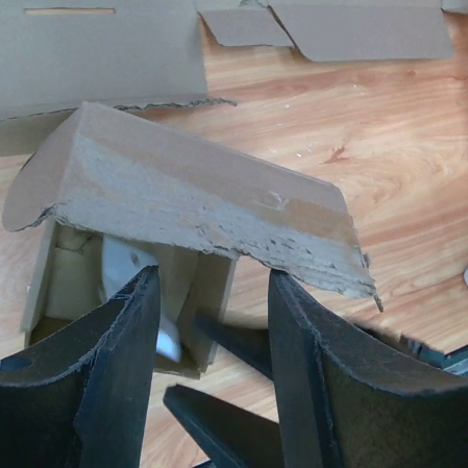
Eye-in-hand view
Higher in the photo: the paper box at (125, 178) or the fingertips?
The paper box at (125, 178).
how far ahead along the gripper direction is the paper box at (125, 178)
Approx. 1.3 cm.
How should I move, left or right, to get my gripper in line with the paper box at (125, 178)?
Left.
